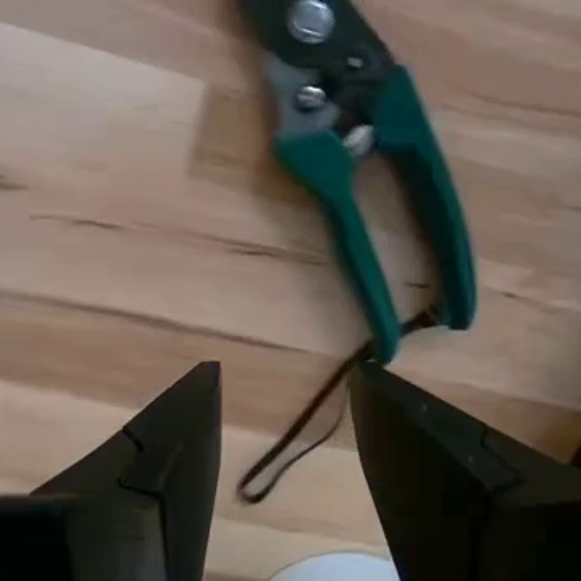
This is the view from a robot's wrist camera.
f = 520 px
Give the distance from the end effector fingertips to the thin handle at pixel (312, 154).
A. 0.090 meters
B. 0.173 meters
A
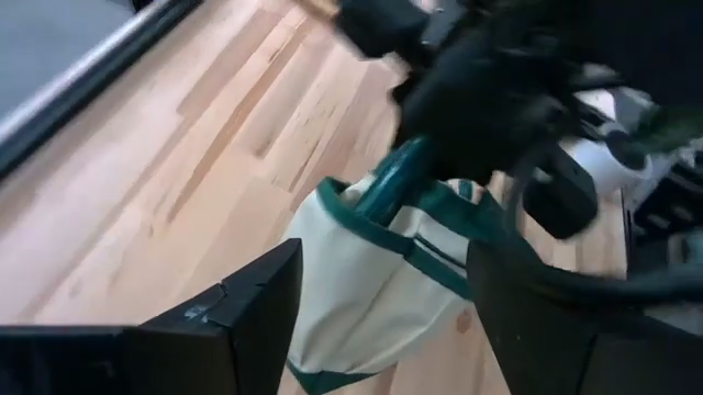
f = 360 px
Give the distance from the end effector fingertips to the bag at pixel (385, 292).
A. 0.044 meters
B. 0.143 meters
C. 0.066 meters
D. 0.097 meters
D
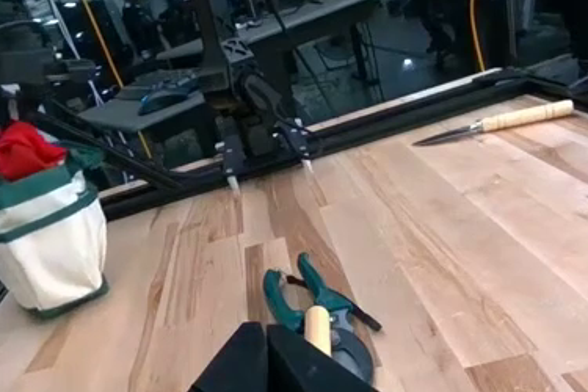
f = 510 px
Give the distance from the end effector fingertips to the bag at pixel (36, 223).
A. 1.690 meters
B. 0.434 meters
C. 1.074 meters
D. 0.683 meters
B
